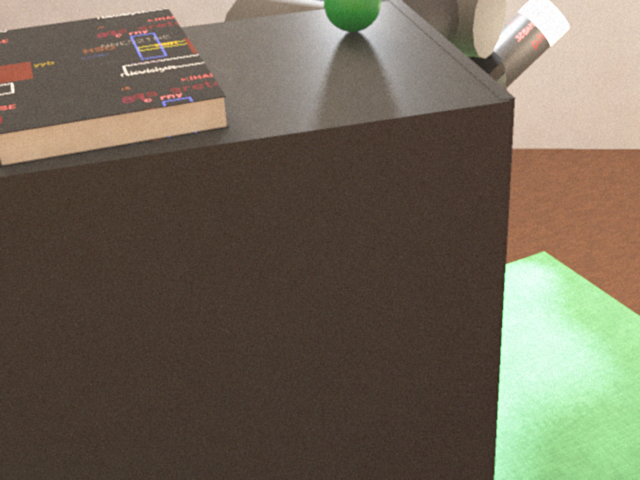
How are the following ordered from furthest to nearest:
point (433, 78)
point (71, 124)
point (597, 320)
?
point (597, 320)
point (433, 78)
point (71, 124)

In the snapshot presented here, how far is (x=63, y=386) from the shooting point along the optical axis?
747mm

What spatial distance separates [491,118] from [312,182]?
144 millimetres

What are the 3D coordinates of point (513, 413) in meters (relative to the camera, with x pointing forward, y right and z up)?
(1.249, 0.253, -0.227)

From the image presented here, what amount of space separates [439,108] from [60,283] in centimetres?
30.9

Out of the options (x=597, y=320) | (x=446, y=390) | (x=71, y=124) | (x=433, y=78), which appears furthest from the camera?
(x=597, y=320)

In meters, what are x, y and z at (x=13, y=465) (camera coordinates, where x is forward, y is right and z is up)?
(0.772, -0.247, -0.182)

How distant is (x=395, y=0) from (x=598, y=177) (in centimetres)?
301.8

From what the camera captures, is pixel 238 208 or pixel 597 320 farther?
pixel 597 320

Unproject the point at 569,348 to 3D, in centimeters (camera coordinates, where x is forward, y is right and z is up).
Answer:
(136.2, 35.5, -15.4)

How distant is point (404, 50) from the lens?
0.830 m

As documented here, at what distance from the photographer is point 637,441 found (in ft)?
3.912

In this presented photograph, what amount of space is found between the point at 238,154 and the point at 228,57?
0.594ft

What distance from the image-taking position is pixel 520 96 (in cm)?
394.2

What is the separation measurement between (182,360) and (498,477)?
0.541 m

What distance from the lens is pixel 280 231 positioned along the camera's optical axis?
28.63 inches

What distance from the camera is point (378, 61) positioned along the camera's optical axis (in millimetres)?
810

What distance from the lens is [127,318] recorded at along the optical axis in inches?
28.80

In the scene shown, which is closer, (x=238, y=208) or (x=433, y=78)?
(x=238, y=208)

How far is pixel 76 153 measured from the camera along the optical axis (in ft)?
2.222

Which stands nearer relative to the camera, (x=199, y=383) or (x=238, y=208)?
(x=238, y=208)

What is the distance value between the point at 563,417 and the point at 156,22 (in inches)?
28.92

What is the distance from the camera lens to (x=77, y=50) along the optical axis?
2.616ft
